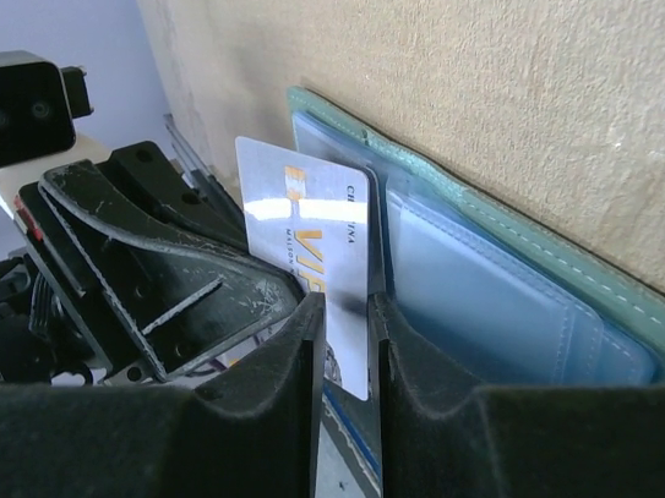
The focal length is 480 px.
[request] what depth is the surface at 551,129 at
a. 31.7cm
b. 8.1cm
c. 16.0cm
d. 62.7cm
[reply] b
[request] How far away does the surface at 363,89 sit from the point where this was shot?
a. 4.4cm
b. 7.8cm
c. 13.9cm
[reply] c
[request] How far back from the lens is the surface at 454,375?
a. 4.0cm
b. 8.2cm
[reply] b
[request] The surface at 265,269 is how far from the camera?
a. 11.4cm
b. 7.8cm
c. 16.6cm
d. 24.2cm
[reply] c
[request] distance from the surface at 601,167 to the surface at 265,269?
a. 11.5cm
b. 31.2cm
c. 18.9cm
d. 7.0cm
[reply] a
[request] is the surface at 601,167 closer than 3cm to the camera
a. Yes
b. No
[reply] b
